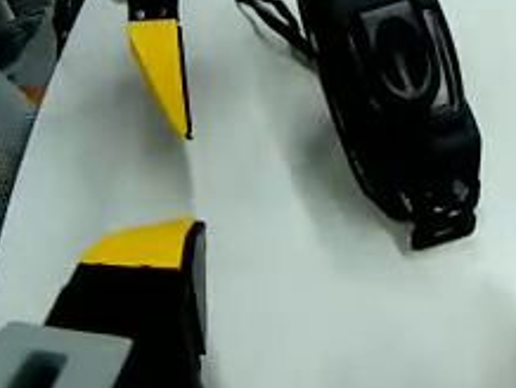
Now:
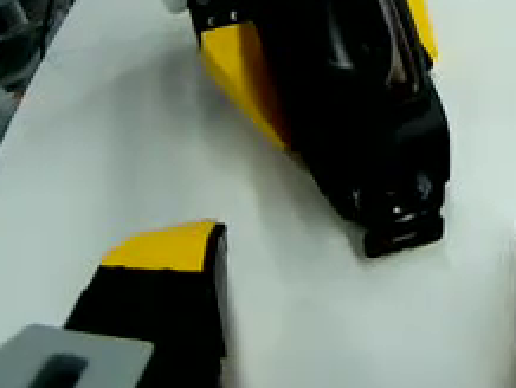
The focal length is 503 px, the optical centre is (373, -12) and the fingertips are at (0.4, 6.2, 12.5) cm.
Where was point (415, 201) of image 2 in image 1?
[451, 201]
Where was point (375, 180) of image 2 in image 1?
[416, 183]
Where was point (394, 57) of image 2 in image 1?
[440, 80]
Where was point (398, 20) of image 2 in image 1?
[445, 49]
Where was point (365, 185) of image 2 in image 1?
[408, 187]
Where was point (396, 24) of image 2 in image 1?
[443, 53]
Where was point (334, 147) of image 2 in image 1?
[387, 156]
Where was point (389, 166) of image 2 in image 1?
[430, 172]
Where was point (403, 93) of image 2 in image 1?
[445, 110]
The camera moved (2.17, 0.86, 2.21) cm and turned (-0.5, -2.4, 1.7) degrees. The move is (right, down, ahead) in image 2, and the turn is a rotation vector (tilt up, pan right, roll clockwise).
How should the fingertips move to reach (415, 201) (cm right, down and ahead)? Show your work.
Match in image 1: (451, 201)
Lens distortion: noticeable, but triangulation still works here
Corrected for the turn = (451, 201) rotated by (0.5, 2.4, -1.7) degrees = (479, 195)
Disparity in x = 479 - 415 = 64 px
Pixels from centre = 479 - 373 = 106 px
Depth = (focal length × move right - pixels from centre × move ahead) / disparity = (503 × 2.17 - 106 × 2.21) / 64 = (1091.51 - 234.26) / 64 = 857.25 / 64 = 13.4 cm
Right of the camera ≈ 1.2 cm
Down from the camera ≈ 6.1 cm
Offset = (right, down, depth) - fingertips = (1.2, 6.1, 13.4) - (0.4, 6.2, 12.5) = (0.8, -0.1, 0.9) cm
Between the fingers? maybe
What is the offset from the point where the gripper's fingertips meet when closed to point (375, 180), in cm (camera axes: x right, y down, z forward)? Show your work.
Match in image 1: (416, 183)
Lens distortion: noticeable, but triangulation still works here
Corrected for the turn = (416, 183) rotated by (0.5, 2.4, -1.7) degrees = (443, 177)
Disparity in x = 443 - 375 = 68 px
Pixels from centre = 443 - 373 = 70 px
Depth = (focal length × move right - pixels from centre × move ahead) / disparity = (503 × 2.17 - 70 × 2.21) / 68 = (1091.51 - 154.7) / 68 = 936.81 / 68 = 13.8 cm
Right of the camera ≈ 0.0 cm
Down from the camera ≈ 5.6 cm
Offset = (right, down, depth) - fingertips = (0.0, 5.6, 13.8) - (0.4, 6.2, 12.5) = (-0.4, -0.6, 1.3) cm
Between the fingers? maybe
